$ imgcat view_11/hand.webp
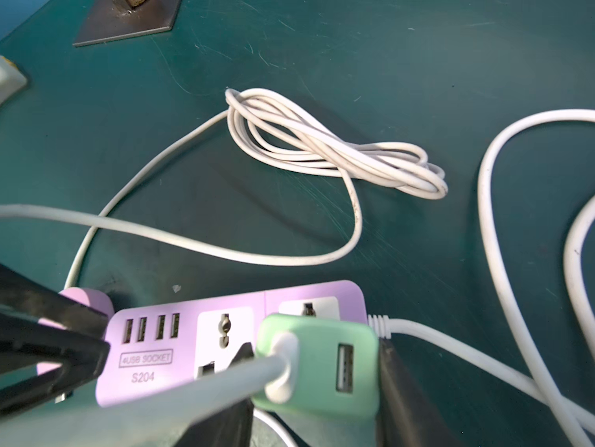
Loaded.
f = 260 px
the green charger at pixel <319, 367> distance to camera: 8.6 cm
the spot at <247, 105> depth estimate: 18.5 cm
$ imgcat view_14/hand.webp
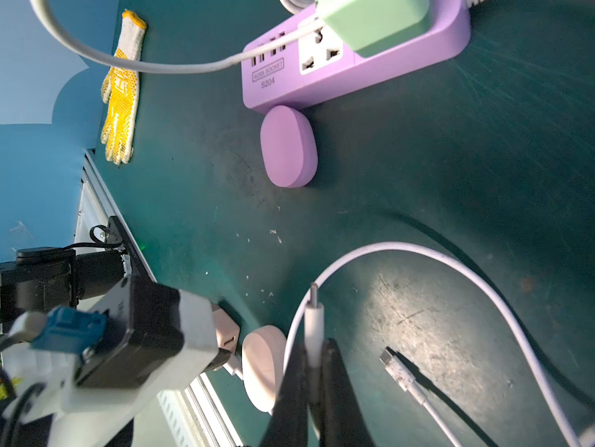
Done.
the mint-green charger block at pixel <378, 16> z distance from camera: 11.7 cm
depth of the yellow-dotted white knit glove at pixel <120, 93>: 44.5 cm
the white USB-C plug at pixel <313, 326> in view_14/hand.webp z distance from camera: 9.3 cm
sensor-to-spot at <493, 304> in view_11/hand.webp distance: 15.7 cm
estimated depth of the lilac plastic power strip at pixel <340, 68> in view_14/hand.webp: 16.1 cm
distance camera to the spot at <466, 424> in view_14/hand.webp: 15.3 cm
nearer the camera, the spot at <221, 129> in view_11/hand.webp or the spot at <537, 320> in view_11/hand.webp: the spot at <537, 320> in view_11/hand.webp
